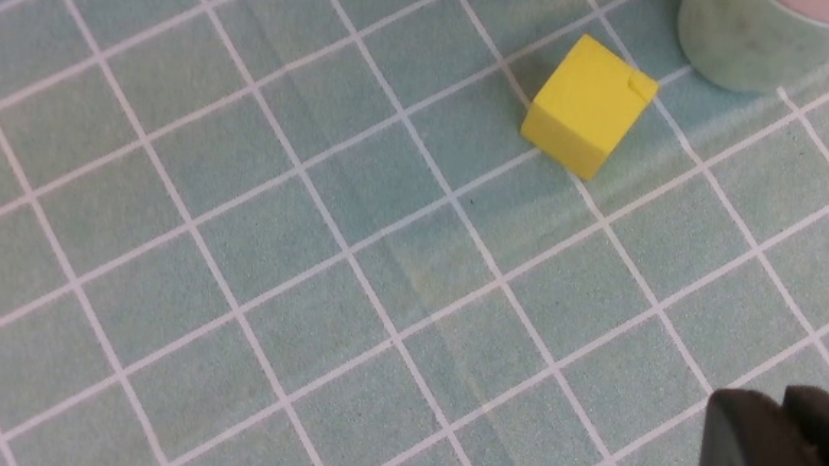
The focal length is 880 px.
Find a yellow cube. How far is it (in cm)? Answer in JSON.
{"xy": [589, 104], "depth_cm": 32.6}
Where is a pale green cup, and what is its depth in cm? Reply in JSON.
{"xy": [764, 29], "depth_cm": 30.3}
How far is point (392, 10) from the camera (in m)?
0.369
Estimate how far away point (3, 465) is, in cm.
31.9
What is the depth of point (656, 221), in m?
0.354
